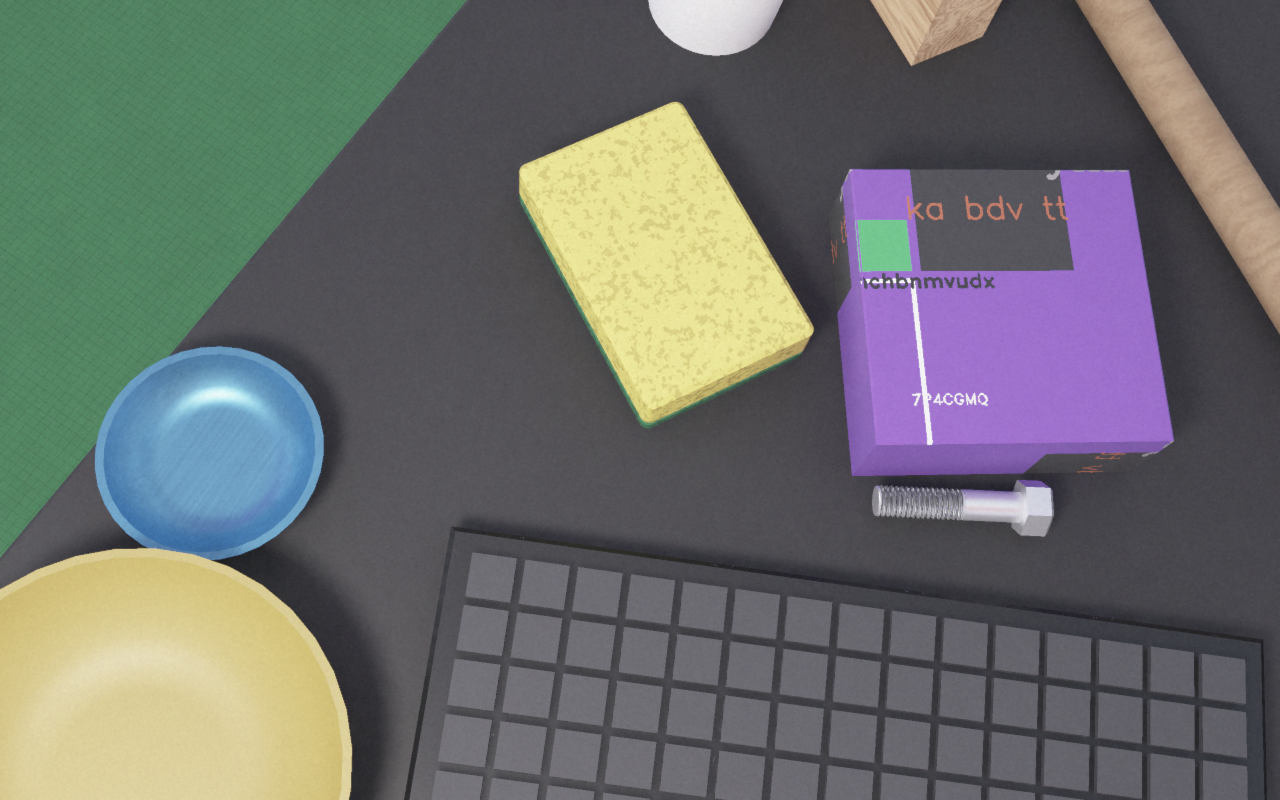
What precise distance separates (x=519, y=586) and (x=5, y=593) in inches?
6.75

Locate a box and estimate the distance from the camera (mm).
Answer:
[995,323], 531 mm

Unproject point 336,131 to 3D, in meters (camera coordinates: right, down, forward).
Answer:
(-0.306, -0.271, 1.453)

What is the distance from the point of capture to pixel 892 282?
1.748 ft

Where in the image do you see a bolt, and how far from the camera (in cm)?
(972, 505), 53.5 cm

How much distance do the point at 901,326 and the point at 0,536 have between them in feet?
3.377

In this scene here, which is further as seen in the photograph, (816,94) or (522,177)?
(816,94)

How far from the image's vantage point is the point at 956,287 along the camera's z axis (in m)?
0.534

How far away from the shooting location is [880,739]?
1.657 ft

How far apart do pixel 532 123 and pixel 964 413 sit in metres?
0.212

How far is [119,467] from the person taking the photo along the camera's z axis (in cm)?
51.7

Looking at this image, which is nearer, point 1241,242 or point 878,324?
point 878,324

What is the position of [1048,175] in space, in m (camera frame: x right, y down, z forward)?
(0.157, -0.086, 0.553)

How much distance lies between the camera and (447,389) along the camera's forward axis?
0.549 metres

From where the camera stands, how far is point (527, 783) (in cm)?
48.8

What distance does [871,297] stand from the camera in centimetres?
53.0

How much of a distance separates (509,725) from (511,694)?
0.034 ft

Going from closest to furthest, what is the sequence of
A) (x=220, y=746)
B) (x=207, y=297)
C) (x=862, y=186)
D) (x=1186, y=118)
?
(x=220, y=746), (x=862, y=186), (x=1186, y=118), (x=207, y=297)

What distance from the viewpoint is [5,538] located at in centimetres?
129.4
